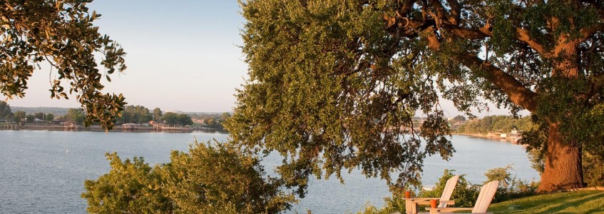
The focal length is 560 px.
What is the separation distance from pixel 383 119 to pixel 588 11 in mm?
4894

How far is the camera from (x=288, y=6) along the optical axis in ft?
39.7

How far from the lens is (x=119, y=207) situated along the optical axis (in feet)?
67.3

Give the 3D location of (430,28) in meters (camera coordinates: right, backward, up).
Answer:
(3.10, -13.60, 1.90)

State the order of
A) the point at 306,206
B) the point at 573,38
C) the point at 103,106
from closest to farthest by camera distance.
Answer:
the point at 103,106 → the point at 573,38 → the point at 306,206

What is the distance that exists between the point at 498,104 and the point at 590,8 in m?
5.73

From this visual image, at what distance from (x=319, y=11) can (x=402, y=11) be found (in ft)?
9.04

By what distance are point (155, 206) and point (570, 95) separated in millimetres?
13337

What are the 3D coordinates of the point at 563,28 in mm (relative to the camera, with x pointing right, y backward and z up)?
(5194, -11195, 1564)

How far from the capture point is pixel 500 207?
1219cm

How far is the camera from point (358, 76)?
11.8m

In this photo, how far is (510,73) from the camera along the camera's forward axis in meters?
16.1

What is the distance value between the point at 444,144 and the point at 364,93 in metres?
3.87

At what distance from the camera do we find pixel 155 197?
1892 cm

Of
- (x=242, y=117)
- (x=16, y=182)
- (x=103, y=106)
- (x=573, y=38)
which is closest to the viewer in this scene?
(x=103, y=106)

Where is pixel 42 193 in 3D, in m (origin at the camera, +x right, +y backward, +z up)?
(-17.00, -36.94, -5.67)

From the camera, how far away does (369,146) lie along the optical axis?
45.3 feet

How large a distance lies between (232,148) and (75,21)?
32.4 ft

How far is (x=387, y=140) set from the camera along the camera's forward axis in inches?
564

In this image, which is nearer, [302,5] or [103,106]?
[103,106]

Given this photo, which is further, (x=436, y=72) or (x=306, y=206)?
(x=306, y=206)

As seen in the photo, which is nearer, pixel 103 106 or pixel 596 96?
pixel 103 106

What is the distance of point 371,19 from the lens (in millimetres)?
11266
